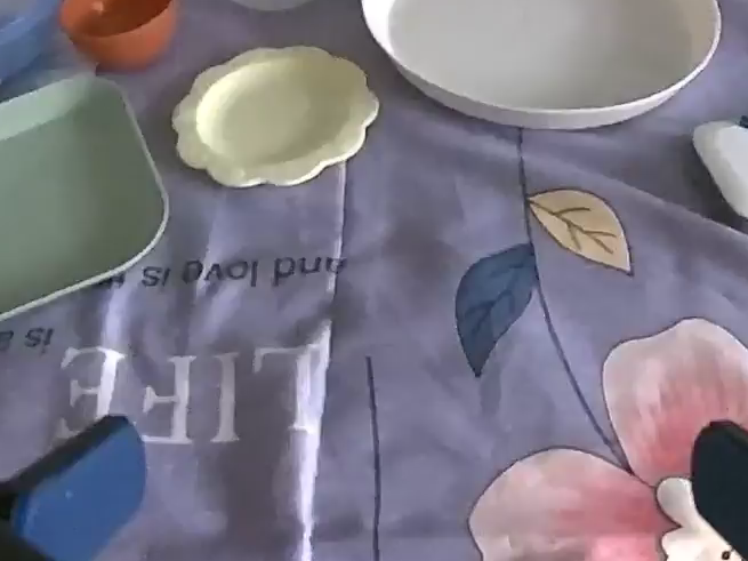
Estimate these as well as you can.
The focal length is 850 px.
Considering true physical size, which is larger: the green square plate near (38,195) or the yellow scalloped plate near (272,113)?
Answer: the green square plate
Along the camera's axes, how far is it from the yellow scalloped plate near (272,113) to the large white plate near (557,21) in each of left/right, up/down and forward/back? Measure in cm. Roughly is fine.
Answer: right by 15 centimetres, up by 6 centimetres, forward by 4 centimetres
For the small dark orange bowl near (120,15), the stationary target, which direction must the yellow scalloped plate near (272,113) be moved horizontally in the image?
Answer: left
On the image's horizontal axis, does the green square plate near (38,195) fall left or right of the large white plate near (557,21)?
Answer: left
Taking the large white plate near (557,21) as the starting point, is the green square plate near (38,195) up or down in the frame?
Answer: down
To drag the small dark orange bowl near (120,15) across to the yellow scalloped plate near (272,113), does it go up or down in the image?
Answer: down
